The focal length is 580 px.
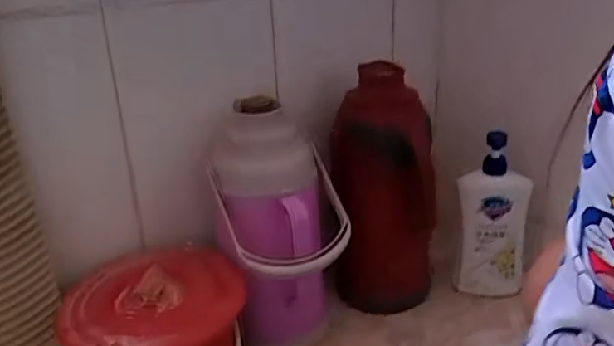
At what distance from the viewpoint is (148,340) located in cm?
65.5

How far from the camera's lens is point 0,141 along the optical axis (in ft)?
2.196

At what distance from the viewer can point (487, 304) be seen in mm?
992

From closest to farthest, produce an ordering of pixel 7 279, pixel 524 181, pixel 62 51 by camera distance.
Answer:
pixel 7 279 → pixel 62 51 → pixel 524 181

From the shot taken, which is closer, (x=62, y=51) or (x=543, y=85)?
(x=62, y=51)

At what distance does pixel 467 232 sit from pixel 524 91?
10.13 inches

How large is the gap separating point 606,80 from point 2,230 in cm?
67.7

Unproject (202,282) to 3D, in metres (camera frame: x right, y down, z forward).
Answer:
(-0.135, 0.141, 0.744)

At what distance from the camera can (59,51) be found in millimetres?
847

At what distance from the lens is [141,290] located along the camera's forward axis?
730 mm

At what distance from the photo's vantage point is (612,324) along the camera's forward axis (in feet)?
0.834

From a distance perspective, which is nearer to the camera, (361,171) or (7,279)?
(7,279)

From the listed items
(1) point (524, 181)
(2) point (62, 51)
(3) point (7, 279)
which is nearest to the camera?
(3) point (7, 279)

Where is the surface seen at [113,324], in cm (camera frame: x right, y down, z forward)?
(-22.8, 17.8, 68.1)

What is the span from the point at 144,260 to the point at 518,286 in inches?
24.47

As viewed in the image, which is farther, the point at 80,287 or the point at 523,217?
the point at 523,217

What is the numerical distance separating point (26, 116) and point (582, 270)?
94.8cm

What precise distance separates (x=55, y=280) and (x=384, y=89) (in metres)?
0.526

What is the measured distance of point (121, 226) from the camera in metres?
1.132

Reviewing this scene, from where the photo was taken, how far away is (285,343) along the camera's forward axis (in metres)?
0.903

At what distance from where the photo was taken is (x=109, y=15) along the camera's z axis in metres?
0.760

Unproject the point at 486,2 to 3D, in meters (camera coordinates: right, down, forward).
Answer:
(0.345, -0.326, 1.106)

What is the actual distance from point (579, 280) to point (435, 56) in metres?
0.863
